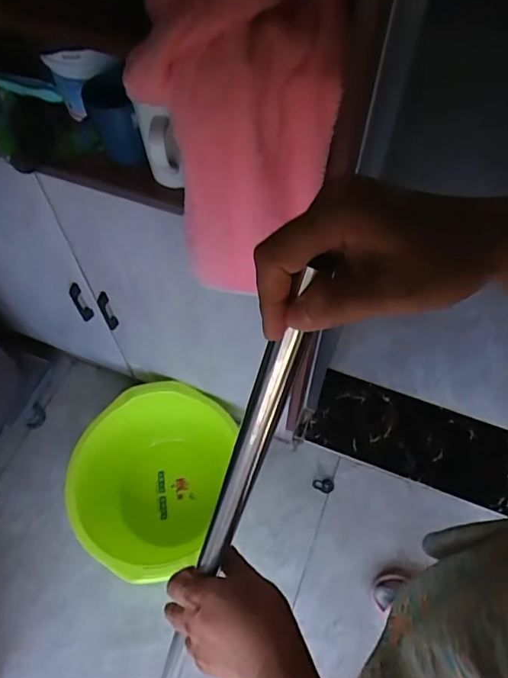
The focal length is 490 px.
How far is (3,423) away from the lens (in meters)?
1.246

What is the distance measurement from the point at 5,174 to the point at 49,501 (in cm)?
85.5

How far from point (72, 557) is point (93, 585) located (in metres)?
0.082

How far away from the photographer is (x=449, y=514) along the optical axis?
1222 mm

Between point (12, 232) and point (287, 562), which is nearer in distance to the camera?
point (12, 232)

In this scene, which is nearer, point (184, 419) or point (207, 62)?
point (207, 62)

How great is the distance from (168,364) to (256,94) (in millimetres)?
736

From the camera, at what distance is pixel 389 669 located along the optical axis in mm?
734

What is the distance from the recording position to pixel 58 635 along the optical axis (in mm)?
1102

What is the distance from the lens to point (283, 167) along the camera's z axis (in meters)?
0.498

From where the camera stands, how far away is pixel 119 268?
2.813 ft

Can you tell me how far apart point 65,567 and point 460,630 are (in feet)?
3.147

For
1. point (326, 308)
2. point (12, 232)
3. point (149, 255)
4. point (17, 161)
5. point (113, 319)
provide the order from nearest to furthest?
point (326, 308) < point (17, 161) < point (149, 255) < point (12, 232) < point (113, 319)

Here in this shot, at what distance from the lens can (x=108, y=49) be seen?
0.514m

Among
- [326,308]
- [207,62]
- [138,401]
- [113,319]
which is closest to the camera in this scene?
[326,308]

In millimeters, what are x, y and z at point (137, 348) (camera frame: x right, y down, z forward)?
(-255, 19, 1087)

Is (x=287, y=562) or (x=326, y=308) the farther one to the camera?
(x=287, y=562)

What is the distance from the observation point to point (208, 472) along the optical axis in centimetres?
124.1

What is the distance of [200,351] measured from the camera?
100.3 cm

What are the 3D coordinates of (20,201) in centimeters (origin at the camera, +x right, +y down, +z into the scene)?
(-38.1, -22.4, 79.6)

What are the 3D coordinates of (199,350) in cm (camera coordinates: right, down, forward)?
(-11.0, 2.2, 100.0)

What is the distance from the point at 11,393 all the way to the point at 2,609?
48.2 cm
